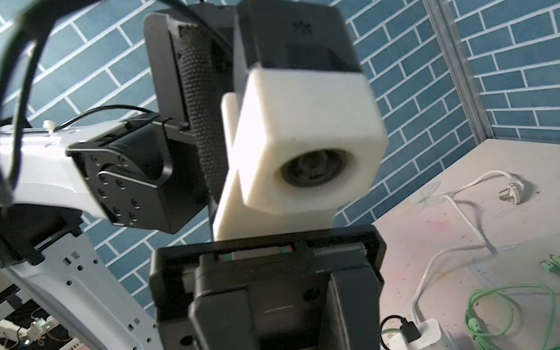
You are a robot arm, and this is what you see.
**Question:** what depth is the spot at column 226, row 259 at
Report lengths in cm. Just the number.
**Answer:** 13.6

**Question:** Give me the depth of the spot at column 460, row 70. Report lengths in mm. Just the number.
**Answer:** 751

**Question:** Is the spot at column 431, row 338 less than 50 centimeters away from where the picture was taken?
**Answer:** Yes

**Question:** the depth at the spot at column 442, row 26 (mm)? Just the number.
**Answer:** 738

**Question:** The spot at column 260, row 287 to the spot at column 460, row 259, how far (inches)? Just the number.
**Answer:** 17.6

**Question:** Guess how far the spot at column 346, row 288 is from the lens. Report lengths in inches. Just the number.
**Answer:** 4.8

